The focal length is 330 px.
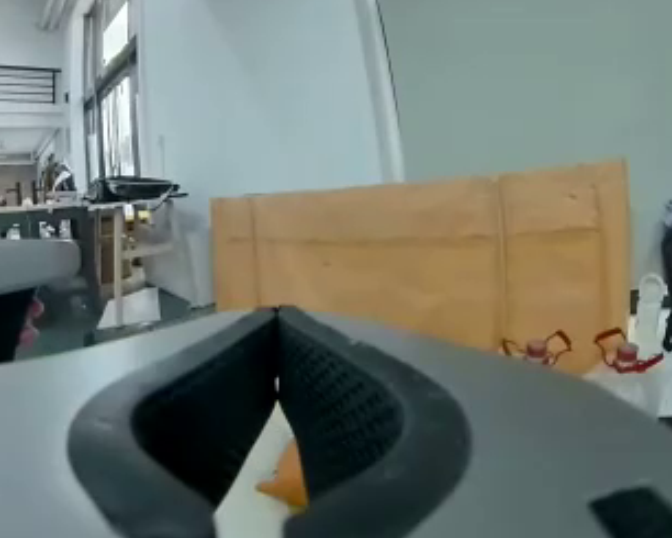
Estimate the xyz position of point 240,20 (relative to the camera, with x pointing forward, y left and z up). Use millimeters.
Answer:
(1489, 525, 1401)

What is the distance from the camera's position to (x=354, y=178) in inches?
55.18

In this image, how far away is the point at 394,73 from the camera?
1323mm

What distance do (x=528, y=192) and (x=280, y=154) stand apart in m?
1.15

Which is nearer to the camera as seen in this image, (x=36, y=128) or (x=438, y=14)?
(x=438, y=14)

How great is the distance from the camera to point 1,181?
434.9cm

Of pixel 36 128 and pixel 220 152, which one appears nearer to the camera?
pixel 220 152

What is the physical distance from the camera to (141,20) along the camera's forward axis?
2.13m

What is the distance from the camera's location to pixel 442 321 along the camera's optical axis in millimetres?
1322

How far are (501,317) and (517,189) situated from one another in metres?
0.44

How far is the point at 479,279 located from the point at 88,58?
21.338ft

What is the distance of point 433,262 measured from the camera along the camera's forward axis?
1271 millimetres

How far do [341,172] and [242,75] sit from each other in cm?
86.9

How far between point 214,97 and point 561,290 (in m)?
2.03

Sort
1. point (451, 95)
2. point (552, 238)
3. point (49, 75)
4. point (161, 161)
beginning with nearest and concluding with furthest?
point (552, 238) → point (451, 95) → point (161, 161) → point (49, 75)

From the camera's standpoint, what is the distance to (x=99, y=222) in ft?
7.88

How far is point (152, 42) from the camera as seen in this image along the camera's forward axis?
2.09 m

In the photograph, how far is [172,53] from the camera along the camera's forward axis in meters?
1.95

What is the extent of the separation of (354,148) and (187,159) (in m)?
1.42

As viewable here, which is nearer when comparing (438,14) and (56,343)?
(438,14)

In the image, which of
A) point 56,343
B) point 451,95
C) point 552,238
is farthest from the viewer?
point 56,343

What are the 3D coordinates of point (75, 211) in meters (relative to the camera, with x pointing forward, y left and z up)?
(1.702, 1.612, 0.250)

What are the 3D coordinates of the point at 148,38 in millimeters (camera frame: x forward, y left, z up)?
(2128, 1648, 1944)
